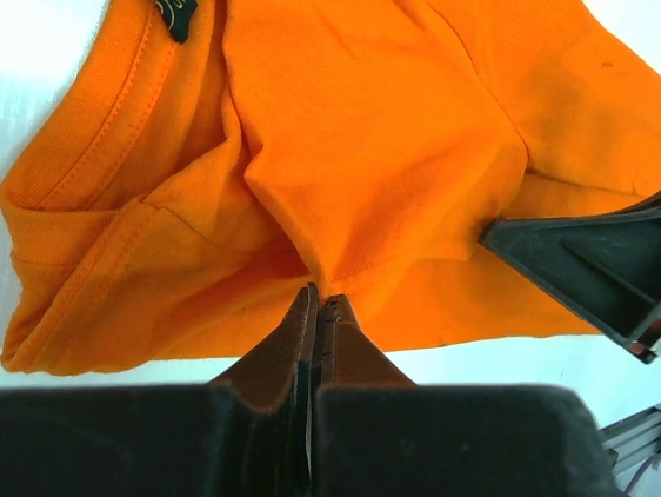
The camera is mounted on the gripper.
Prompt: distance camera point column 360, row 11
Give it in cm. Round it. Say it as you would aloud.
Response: eighteen centimetres

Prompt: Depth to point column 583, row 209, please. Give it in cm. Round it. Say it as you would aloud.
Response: thirty-three centimetres

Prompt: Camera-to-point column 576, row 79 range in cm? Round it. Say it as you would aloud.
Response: twenty-eight centimetres

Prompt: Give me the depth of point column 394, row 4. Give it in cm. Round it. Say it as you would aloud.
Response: nineteen centimetres

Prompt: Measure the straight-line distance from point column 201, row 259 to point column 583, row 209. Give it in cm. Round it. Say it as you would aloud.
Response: twenty-nine centimetres

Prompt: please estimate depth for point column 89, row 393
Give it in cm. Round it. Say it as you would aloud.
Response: three centimetres

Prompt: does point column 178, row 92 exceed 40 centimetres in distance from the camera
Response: no

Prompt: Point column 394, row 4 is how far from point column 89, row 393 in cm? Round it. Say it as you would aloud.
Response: nineteen centimetres

